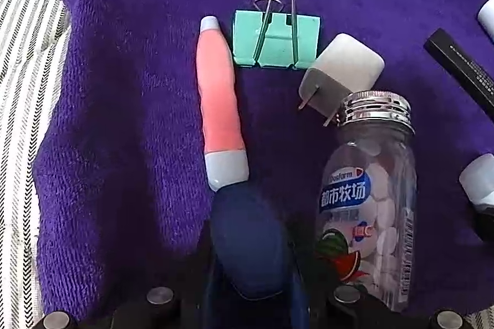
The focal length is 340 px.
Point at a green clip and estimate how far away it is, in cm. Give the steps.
Position in the image: (276, 52)
Opposite edges: (232, 37), (317, 43)
Apparent size = sqrt((317 - 232)^2 + (43 - 37)^2) = 85 px
True size: about 4.1 cm
Depth = focal length * true size / apparent size = 340 * 4.1 / 85 = 16.4 cm
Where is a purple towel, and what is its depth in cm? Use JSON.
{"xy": [118, 165], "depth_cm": 11.9}
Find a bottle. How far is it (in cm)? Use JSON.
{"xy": [368, 185], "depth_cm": 10.8}
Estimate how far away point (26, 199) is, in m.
0.129
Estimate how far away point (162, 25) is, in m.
0.163
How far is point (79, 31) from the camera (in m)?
0.126
